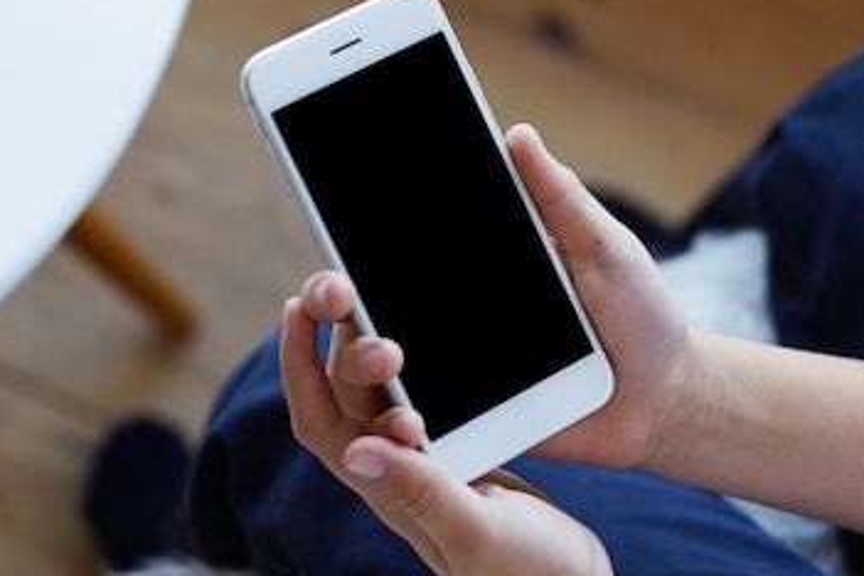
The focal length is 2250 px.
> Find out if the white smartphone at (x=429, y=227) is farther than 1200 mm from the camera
Nope.
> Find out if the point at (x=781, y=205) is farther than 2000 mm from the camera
Nope.
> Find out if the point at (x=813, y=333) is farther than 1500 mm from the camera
Nope.
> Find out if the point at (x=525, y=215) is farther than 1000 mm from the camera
Nope.
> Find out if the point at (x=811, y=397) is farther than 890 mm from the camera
Nope.
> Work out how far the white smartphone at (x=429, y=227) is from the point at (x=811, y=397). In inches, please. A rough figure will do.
5
